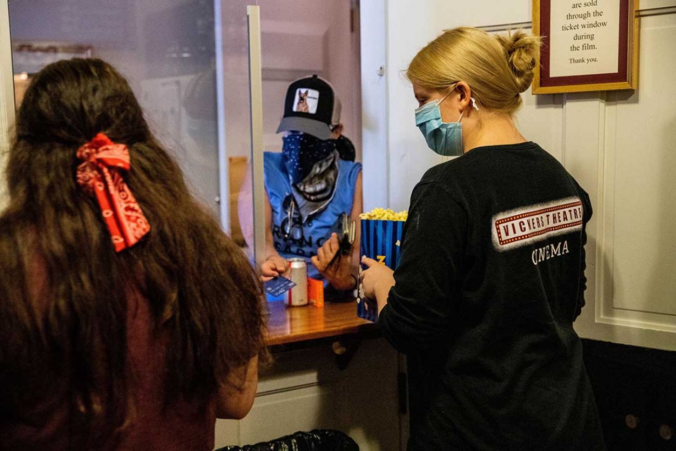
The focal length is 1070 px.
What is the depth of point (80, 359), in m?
1.586
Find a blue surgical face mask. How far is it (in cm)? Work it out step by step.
Pixel: (441, 129)
Endpoints: (425, 103), (457, 155)
Size in pixels = √((457 − 425)² + (155 − 103)²) = 61 px
Actual size ≈ 12.4 cm
Depth = focal length × actual size ÷ size in pixels = 1070 × 12.4 ÷ 61 = 217.5 cm
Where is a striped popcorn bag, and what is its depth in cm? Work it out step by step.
Pixel: (380, 252)
Endpoints: (366, 319), (385, 220)
Size in pixels = √((385 − 366)² + (319 − 220)²) = 101 px
Actual size ≈ 22.4 cm
Depth = focal length × actual size ÷ size in pixels = 1070 × 22.4 ÷ 101 = 237.3 cm
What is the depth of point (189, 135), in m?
2.948
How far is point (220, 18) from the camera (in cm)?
299.4
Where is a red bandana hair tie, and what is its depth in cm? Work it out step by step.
Pixel: (112, 190)
Endpoints: (93, 139), (132, 244)
Size in pixels = √((132 − 93)² + (244 − 139)²) = 112 px
Actual size ≈ 16.9 cm
Depth = focal length × actual size ÷ size in pixels = 1070 × 16.9 ÷ 112 = 161.5 cm
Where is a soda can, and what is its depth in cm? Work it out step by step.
Pixel: (300, 282)
Endpoints: (297, 306), (298, 258)
Size in pixels = √((298 − 297)² + (306 − 258)²) = 48 px
Actual size ≈ 12.2 cm
Depth = focal length × actual size ÷ size in pixels = 1070 × 12.2 ÷ 48 = 272.0 cm
